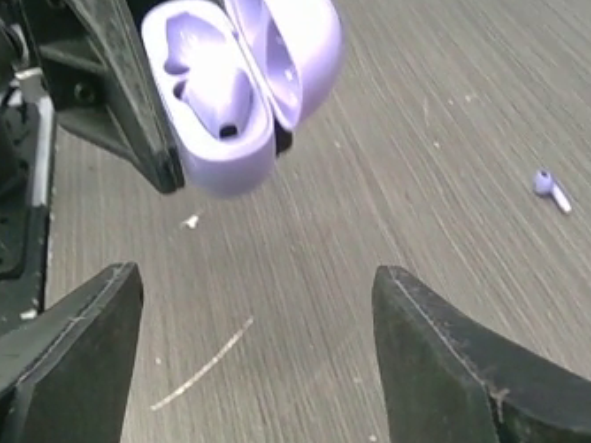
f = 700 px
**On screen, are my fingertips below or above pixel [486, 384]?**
The fingertips appear above pixel [486, 384] in the shot.

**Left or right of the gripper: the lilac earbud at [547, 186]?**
Pretty sure it's right.

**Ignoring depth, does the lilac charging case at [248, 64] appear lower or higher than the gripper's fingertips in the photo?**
The lilac charging case at [248, 64] is higher in the photo.

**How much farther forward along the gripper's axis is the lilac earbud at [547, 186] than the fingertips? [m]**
0.215 meters more.

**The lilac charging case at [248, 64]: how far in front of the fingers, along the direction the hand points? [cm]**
About 3.8 centimeters.

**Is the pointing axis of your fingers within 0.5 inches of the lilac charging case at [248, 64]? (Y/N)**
N

